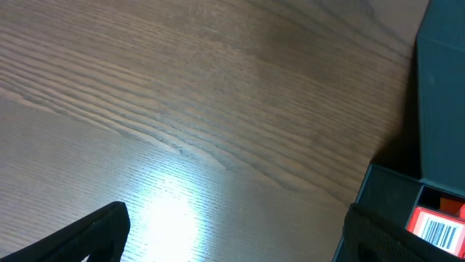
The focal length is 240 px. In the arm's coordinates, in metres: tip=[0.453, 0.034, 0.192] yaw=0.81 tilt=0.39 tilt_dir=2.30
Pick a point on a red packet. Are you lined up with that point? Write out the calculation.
Red packet: at (439, 228)
Spot straight below the gripper: (228, 147)
Gap right in the picture ≈ 0.210 m
Gap up in the picture ≈ -0.068 m
Picture right, in the arm's axes = (cos(yaw), sin(yaw)) = (cos(0.81), sin(0.81)) = (0.689, 0.724)
Picture up, in the arm's axes = (-sin(yaw), cos(yaw)) = (-0.724, 0.689)
Move = gap right * picture right + gap up * picture up = 0.210 * (0.689, 0.724) + (-0.068) * (-0.724, 0.689) = (0.194, 0.105) m
New position = tip + move = (0.453, 0.034) + (0.194, 0.105) = (0.647, 0.139) m
Length of the move = sqrt(0.194^2 + 0.105^2) = 0.221 m
Lined up (within 0.02 m)? 0.221 >= 0.02, so no
